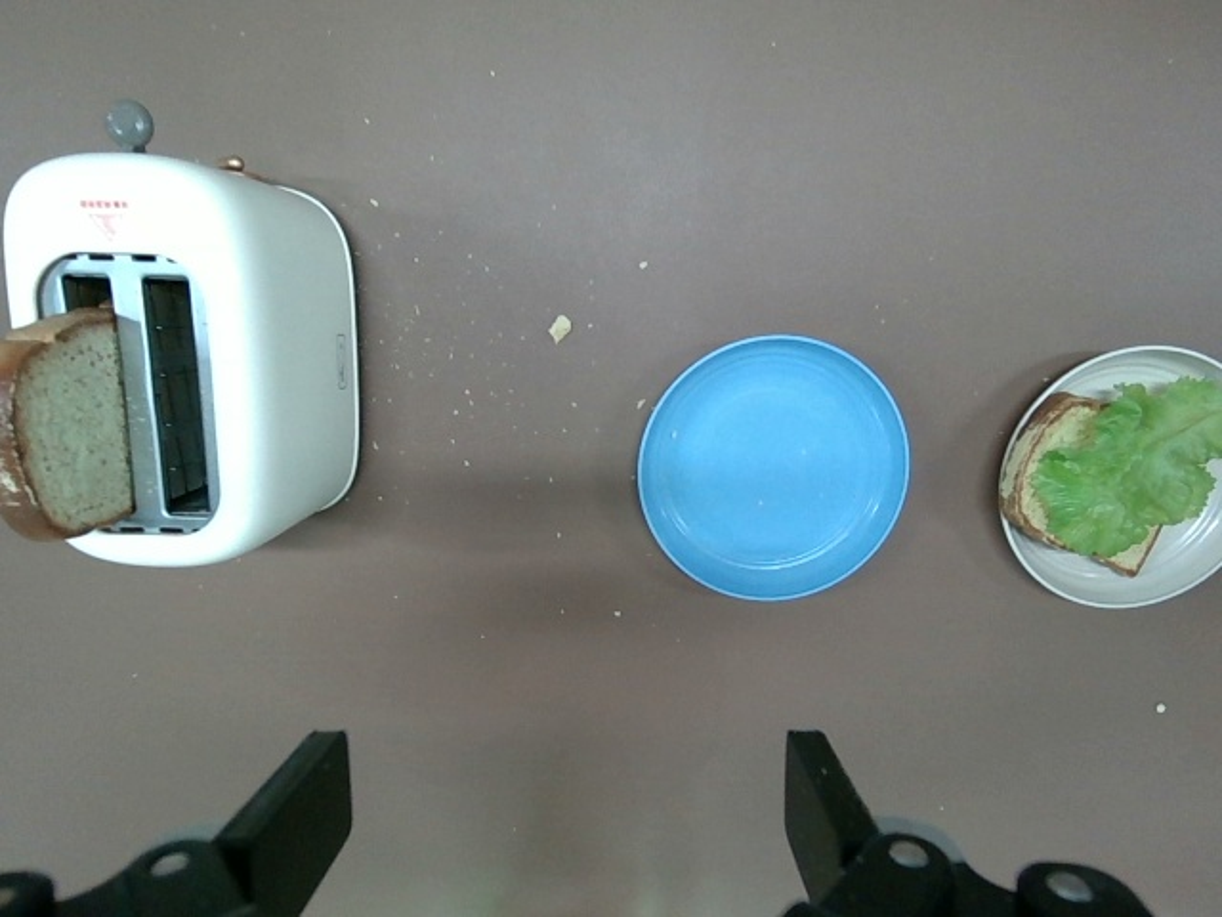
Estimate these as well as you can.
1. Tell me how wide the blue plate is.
19.7 cm, roughly.
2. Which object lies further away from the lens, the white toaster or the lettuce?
The farther one is the lettuce.
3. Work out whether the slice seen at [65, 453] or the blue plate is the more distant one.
The blue plate, I'd say.
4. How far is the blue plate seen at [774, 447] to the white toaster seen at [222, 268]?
It comes to 37.6 cm.
